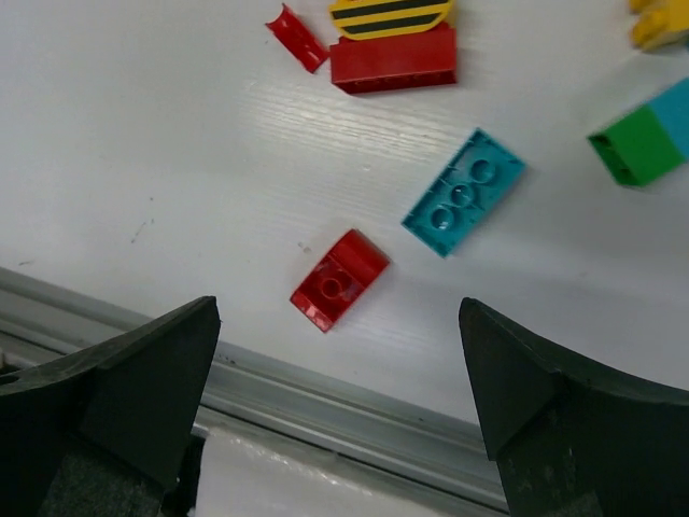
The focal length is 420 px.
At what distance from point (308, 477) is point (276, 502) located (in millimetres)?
37

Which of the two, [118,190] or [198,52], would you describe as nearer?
[198,52]

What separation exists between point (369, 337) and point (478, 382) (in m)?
0.15

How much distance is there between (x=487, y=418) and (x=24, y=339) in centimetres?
40.4

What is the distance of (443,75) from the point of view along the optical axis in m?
0.22

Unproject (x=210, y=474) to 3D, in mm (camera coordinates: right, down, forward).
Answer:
(-109, 166, 318)

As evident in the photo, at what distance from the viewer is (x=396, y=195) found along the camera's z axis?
0.823ft

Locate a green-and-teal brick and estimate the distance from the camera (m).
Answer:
(635, 145), 0.187 m

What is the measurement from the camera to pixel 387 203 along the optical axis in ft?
0.83

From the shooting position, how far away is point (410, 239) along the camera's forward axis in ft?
0.83

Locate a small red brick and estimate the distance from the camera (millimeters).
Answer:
(339, 280), 254 millimeters

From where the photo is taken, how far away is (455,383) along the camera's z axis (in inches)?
10.37

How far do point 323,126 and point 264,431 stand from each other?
0.728 feet

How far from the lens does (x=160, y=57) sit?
274 mm

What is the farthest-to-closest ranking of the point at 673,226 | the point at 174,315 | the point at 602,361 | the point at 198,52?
the point at 198,52 → the point at 602,361 → the point at 673,226 → the point at 174,315

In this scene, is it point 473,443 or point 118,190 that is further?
point 118,190

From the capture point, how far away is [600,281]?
0.756 ft

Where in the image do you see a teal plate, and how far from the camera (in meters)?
(464, 192), 0.223 meters

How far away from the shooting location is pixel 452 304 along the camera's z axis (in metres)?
0.25

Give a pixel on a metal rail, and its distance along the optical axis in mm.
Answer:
(355, 415), 291 mm

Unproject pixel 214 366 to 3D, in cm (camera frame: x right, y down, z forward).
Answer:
(-10.3, 8.3, 31.3)
